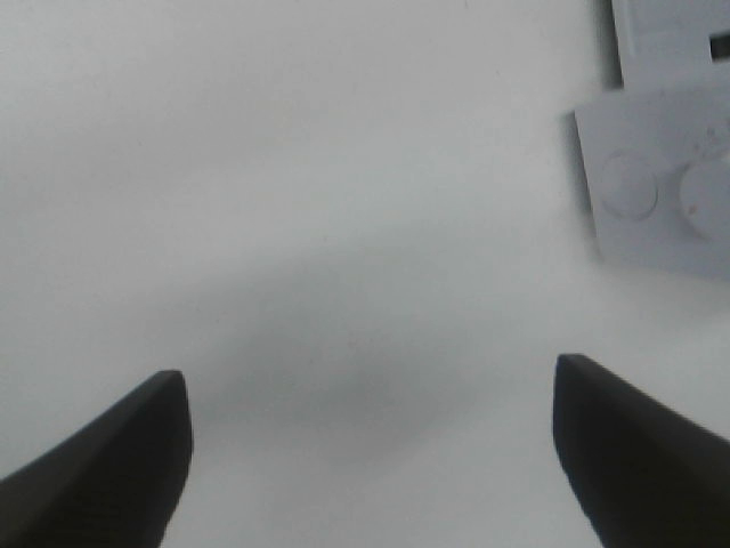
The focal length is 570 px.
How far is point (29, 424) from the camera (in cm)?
24.9
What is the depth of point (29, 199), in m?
0.237
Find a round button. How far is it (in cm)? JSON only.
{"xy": [630, 193], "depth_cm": 28.3}
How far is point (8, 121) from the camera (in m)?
0.231
